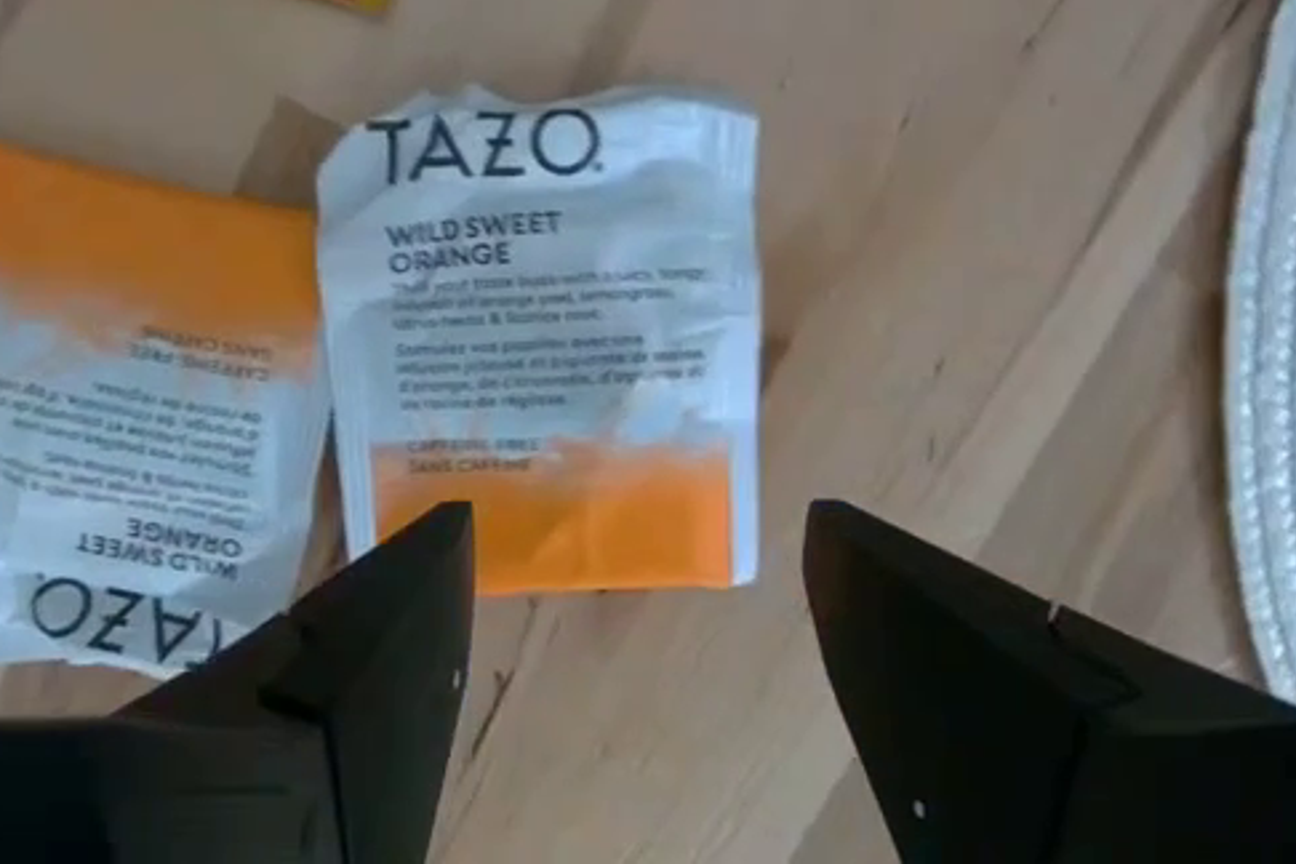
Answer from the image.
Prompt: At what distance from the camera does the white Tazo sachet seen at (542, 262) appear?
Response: ~14.1 cm

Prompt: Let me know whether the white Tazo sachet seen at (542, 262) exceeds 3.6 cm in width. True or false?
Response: True

